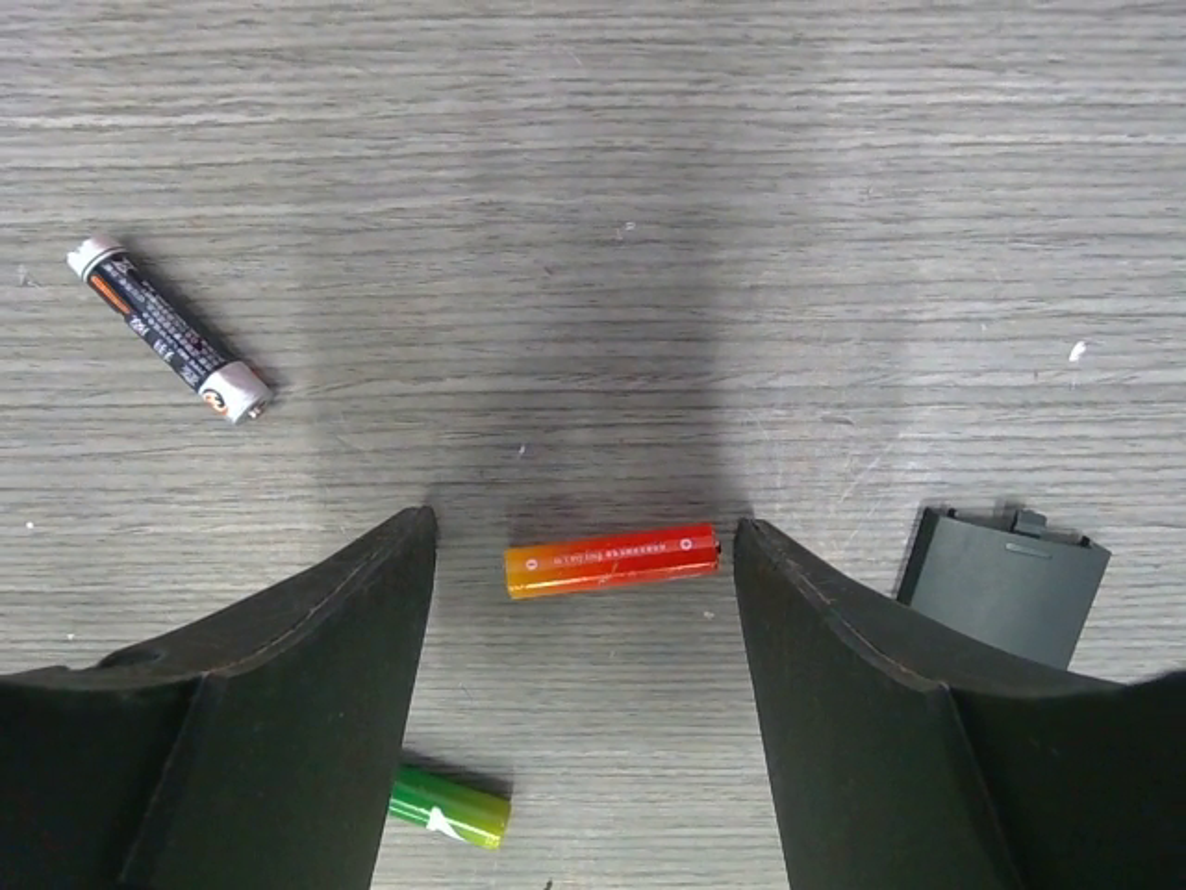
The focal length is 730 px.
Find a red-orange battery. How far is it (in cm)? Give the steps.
Location: (686, 551)
Edges: (507, 575), (718, 547)
Size in pixels = sqrt((718 - 507)^2 + (575 - 547)^2) = 213 px
Real size: about 4.2 cm
Depth = focal length * real size / size in pixels = 730 * 4.2 / 213 = 14.4 cm
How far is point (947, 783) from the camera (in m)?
0.060
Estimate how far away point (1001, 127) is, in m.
0.135
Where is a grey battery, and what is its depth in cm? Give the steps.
Location: (199, 360)
Edges: (81, 245), (258, 414)
Size in pixels = sqrt((258 - 81)^2 + (414 - 245)^2) = 245 px
Real size: about 4.3 cm
Depth = focal length * real size / size in pixels = 730 * 4.3 / 245 = 12.8 cm
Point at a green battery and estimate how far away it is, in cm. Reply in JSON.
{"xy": [430, 801], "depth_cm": 15.5}
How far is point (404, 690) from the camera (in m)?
0.128
